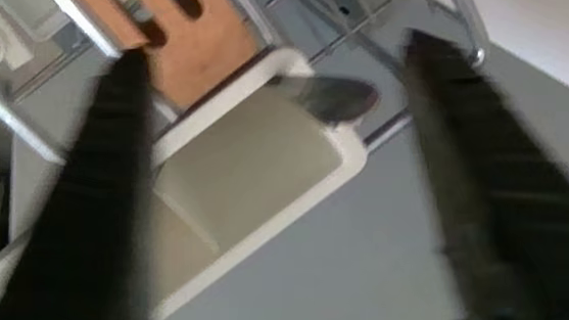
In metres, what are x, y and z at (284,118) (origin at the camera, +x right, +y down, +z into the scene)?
(-0.001, -0.020, 0.316)

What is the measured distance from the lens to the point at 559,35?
545mm

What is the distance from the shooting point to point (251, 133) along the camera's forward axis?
12.49 inches

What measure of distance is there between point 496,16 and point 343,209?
330mm

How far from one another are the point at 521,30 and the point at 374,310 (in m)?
0.366

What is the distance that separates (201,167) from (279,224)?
0.048 m

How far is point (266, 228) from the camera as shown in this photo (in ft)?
0.974

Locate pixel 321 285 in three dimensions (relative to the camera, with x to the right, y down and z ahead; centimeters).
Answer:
(1.8, 6.3, 35.2)

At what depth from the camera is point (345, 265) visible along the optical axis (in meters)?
0.352

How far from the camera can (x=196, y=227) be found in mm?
306

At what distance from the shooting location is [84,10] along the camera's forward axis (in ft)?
0.756

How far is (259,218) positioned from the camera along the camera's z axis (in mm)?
297

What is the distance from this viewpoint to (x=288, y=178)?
0.302 meters

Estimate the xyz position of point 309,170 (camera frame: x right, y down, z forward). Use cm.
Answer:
(1.0, 0.4, 30.0)

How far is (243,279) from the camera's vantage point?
1.247ft
